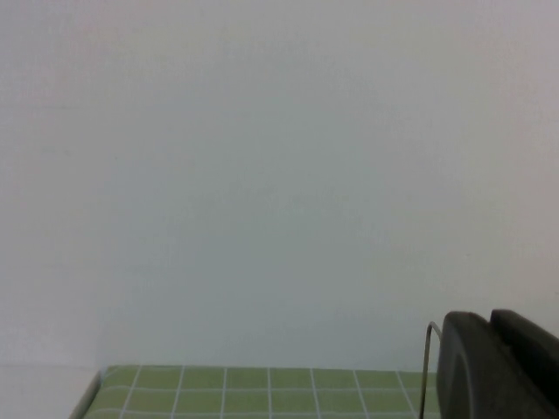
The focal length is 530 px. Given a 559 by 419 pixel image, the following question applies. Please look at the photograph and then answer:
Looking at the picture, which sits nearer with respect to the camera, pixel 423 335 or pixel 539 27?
pixel 539 27

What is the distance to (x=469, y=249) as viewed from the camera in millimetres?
582

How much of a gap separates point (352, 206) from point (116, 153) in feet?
0.832

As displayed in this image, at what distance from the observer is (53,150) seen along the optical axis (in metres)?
0.548

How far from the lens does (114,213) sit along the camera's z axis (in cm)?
56.8

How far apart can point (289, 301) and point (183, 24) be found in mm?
314

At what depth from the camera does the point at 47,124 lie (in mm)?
541

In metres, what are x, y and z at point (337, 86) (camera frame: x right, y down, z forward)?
(0.057, -0.122, 0.526)

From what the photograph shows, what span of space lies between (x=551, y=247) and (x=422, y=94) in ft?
0.747

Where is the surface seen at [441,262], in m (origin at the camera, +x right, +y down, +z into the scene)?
(0.178, 0.059, 0.586)

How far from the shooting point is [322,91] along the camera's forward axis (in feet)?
1.732

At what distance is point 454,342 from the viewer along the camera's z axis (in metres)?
0.102

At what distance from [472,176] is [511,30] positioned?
0.475 feet

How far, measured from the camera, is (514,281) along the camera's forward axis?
597mm

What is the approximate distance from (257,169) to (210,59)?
0.119m

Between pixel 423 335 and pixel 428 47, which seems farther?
pixel 423 335

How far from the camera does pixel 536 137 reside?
1.785ft

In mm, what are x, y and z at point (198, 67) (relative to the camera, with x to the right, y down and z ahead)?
(-80, -140, 523)

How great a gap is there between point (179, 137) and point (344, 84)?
17.5 centimetres

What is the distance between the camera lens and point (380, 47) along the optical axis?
515 mm
